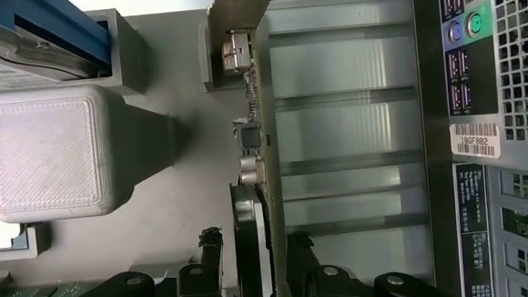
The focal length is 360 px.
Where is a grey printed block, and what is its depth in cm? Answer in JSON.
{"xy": [45, 151], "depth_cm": 7.5}
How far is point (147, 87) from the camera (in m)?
0.215
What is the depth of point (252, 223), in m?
0.141
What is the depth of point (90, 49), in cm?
15.5
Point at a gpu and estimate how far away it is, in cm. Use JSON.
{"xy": [259, 188], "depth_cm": 14.8}
